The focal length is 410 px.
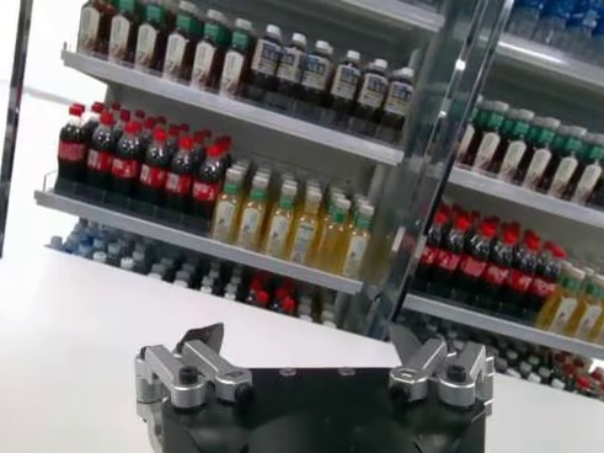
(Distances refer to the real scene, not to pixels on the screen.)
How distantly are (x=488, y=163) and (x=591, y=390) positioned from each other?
74.4 centimetres

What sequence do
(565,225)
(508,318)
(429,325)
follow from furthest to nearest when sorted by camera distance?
(565,225), (429,325), (508,318)

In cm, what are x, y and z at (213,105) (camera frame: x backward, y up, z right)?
(-99.1, 29.7, -21.8)

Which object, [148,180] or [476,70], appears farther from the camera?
[148,180]

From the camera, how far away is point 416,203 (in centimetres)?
95.7

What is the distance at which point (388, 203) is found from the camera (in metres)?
1.057

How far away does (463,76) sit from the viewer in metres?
0.897

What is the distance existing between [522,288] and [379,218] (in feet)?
1.459

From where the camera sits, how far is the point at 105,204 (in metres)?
1.030

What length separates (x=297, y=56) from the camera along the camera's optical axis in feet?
3.293

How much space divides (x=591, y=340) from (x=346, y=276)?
73.4 centimetres

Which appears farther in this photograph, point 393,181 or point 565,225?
point 565,225

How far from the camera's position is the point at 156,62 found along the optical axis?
1011mm

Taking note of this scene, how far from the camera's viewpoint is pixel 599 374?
4.120ft

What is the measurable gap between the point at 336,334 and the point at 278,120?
59.1 centimetres

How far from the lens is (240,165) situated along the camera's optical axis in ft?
3.659

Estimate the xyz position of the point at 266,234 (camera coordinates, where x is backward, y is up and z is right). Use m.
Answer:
(-1.074, -0.021, -0.095)

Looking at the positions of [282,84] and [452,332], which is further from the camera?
[452,332]

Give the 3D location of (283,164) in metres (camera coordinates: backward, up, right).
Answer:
(-1.340, 0.204, -0.062)

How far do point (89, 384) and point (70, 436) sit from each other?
6.0cm

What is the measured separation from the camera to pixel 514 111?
1.092 meters

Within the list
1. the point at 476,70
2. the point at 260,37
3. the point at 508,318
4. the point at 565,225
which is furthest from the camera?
the point at 565,225

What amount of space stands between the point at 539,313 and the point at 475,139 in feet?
1.727
